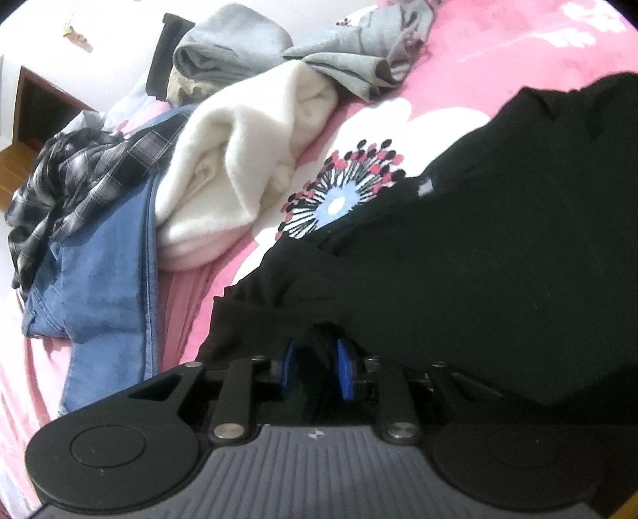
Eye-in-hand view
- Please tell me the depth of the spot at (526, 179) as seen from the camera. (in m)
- Roughly 0.107 meters.
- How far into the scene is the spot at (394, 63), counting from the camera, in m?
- It's roughly 0.225 meters from the lens.
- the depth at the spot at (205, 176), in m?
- Maybe 0.241 meters.
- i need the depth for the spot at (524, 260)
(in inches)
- Depth: 3.9 inches.
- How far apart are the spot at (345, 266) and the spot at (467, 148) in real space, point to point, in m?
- Looks like 0.099 meters.
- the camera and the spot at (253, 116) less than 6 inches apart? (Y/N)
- N.
